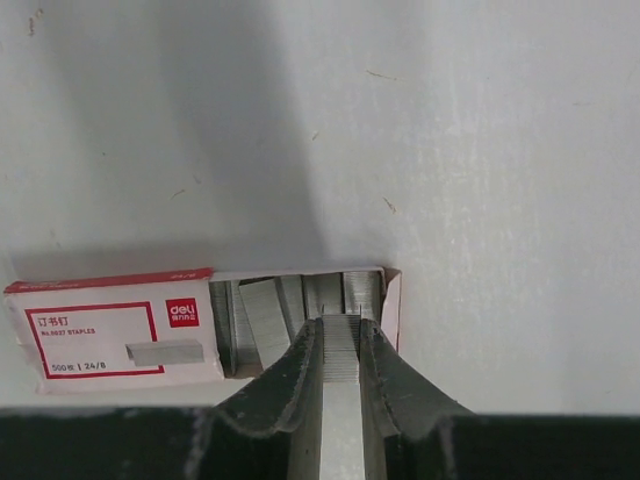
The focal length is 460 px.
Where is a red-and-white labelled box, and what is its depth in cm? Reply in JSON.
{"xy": [138, 330], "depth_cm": 14.9}
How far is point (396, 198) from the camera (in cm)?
14.9
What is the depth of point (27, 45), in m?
0.132
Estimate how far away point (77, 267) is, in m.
0.153
